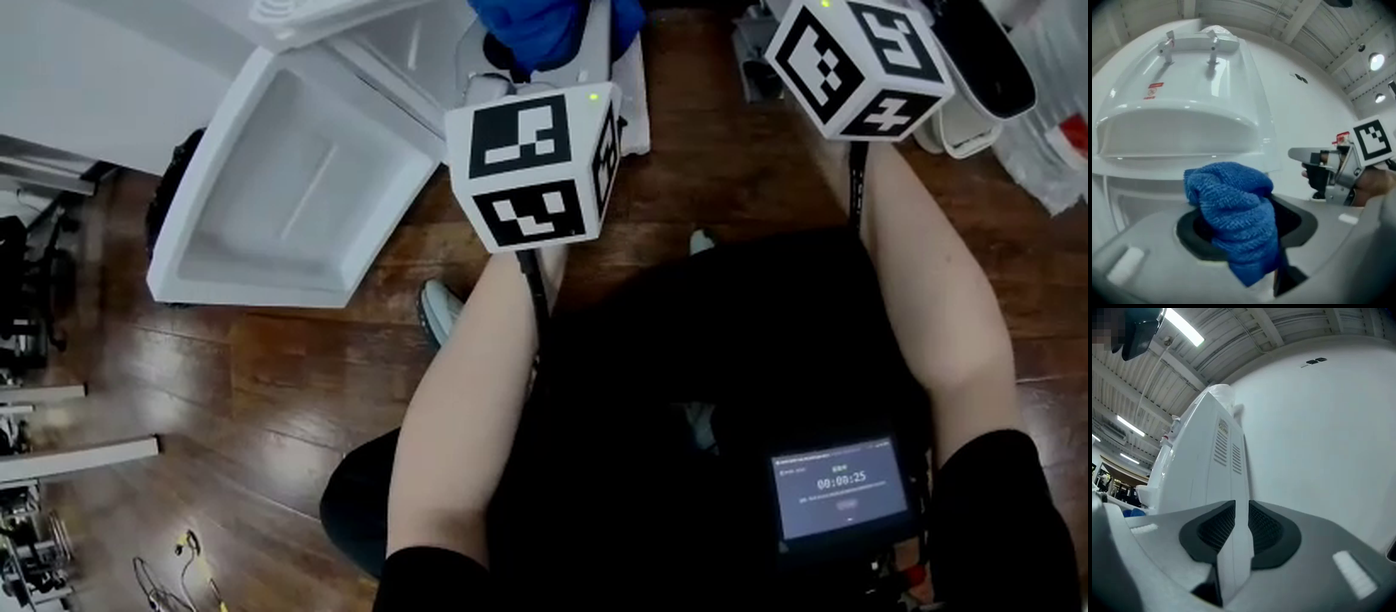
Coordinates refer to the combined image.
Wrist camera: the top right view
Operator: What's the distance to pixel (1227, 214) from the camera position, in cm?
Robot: about 6.2 centimeters
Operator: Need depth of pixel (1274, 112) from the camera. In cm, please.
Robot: about 49.6 centimeters
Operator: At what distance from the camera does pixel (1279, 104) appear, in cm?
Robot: about 53.3 centimeters
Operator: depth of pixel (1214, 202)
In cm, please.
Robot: about 6.1 centimeters
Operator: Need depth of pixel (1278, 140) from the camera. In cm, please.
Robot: about 45.6 centimeters
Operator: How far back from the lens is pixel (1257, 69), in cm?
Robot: about 58.5 centimeters
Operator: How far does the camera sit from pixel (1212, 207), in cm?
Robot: about 6.1 centimeters
